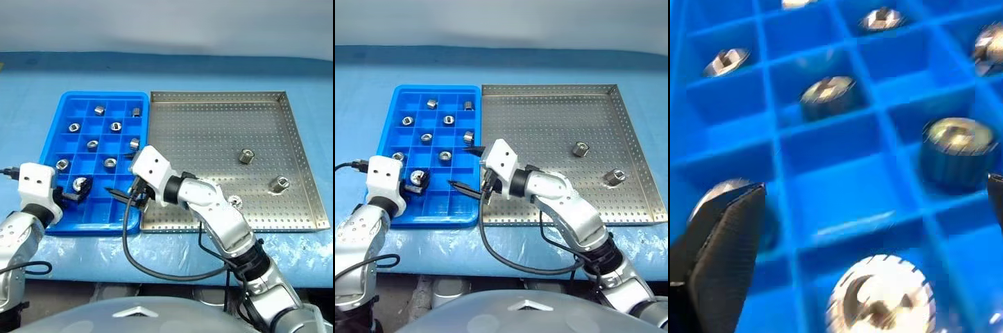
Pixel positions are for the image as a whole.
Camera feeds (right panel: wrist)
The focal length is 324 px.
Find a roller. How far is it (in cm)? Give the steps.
Pixel: (881, 302)
Endpoints: (830, 297), (933, 297)
Apparent span = 933 − 830 = 103 px
Physical span ≈ 3.7 cm
Depth = focal length × physical span ÷ apparent span = 324 × 3.7 ÷ 103 = 11.6 cm
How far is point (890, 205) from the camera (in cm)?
16.1
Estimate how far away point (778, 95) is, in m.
0.20
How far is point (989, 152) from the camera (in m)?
0.14
